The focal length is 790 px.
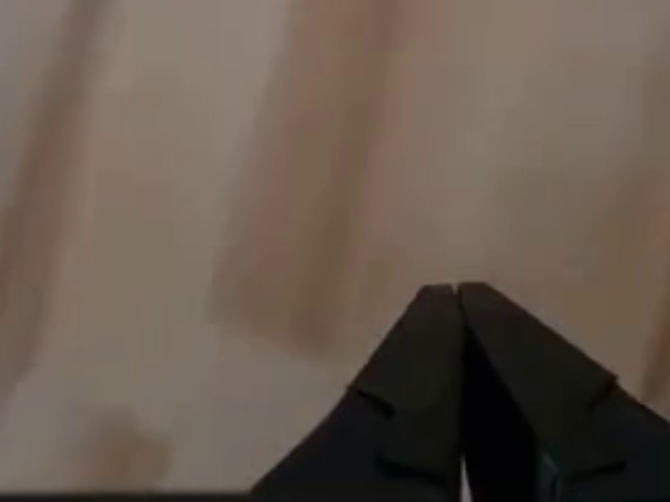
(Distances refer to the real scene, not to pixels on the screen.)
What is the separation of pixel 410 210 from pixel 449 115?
2.1 centimetres

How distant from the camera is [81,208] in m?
0.190

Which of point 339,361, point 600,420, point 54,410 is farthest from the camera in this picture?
point 54,410

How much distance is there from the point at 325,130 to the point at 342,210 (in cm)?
1.8

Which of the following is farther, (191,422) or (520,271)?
(191,422)

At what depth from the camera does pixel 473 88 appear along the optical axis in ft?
0.526

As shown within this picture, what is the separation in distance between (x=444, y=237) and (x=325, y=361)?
1.48 inches

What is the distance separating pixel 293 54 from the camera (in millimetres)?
172

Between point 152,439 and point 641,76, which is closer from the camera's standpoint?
point 641,76

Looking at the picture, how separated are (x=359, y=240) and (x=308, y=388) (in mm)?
34

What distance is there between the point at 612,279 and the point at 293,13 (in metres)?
0.088

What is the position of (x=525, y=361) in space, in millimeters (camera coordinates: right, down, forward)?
(19, 11, 80)

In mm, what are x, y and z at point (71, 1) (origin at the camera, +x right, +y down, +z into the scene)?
(-63, -60, 188)

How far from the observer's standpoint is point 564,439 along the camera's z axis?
0.065 m

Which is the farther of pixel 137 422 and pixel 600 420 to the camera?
pixel 137 422

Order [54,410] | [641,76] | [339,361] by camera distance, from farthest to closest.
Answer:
1. [54,410]
2. [339,361]
3. [641,76]

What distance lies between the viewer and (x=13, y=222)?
0.196m

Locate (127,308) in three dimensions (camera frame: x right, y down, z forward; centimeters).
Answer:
(-4.8, 1.3, 18.8)

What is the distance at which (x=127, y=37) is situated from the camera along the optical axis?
0.604 ft

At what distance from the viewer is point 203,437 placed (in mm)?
183

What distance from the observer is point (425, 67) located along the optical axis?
0.163 meters

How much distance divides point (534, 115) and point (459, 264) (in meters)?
0.034

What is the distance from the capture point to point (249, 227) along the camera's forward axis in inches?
6.97
